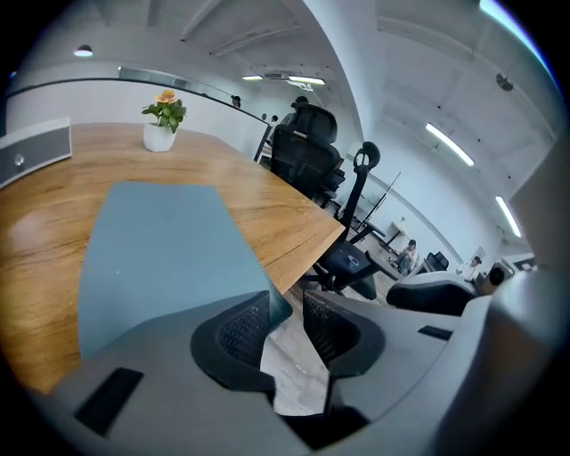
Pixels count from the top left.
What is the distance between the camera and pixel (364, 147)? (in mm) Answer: 706 millimetres
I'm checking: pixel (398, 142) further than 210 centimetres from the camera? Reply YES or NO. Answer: YES
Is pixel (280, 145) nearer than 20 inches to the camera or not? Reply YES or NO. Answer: NO
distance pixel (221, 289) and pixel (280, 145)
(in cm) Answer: 98.4 centimetres
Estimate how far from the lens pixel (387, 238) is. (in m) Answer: 3.513 metres
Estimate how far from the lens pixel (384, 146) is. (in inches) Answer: 116.3 inches
